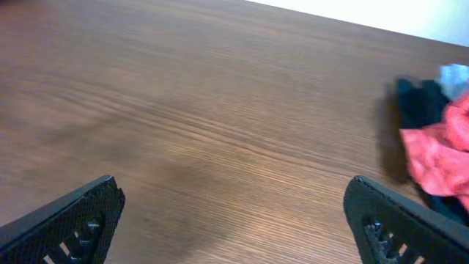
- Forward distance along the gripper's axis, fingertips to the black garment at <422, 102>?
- 9.5 inches or so.
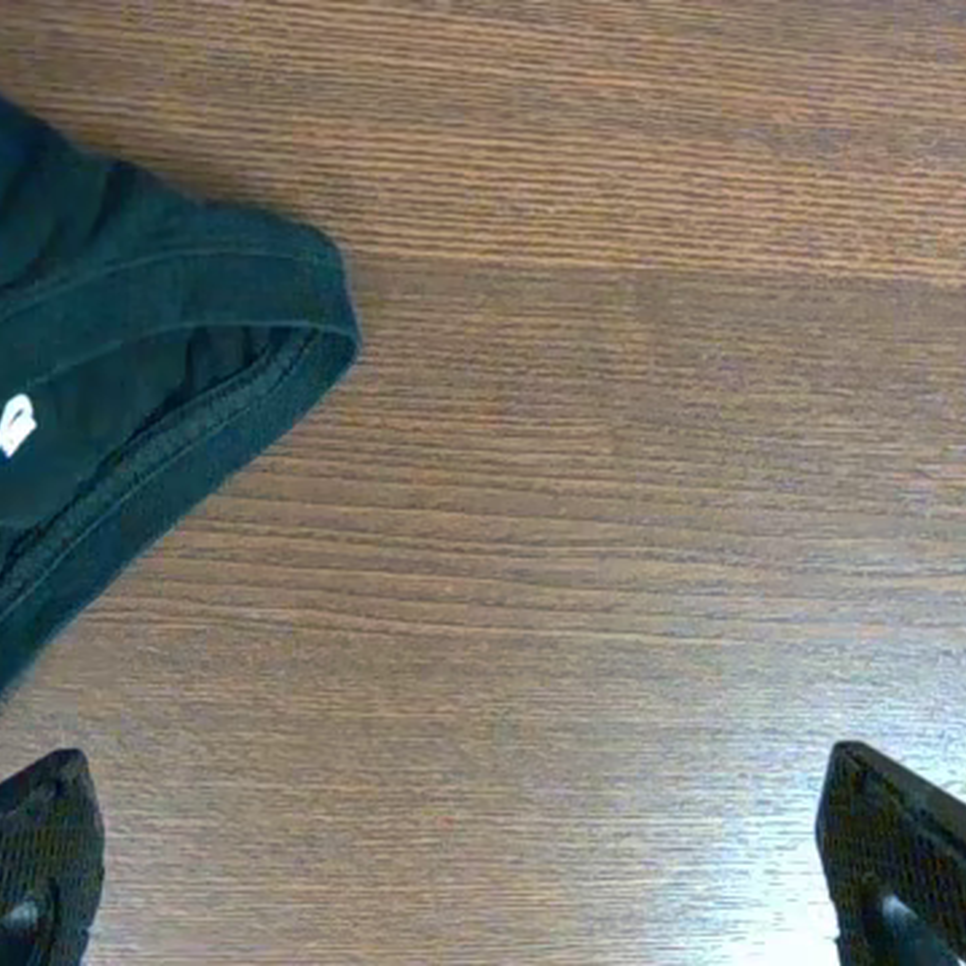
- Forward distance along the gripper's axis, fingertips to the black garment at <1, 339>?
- 5.0 inches or so.
